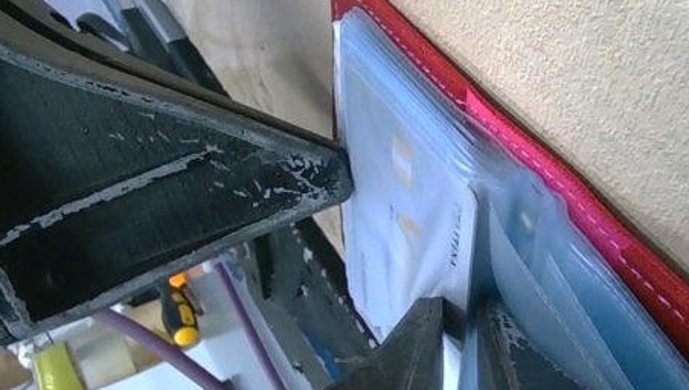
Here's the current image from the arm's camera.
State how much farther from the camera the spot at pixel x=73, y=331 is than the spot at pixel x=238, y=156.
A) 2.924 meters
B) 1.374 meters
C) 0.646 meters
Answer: C
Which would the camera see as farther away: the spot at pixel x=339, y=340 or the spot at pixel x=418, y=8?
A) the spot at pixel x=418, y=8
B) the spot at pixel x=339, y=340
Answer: B
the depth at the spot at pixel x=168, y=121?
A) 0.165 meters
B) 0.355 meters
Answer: A
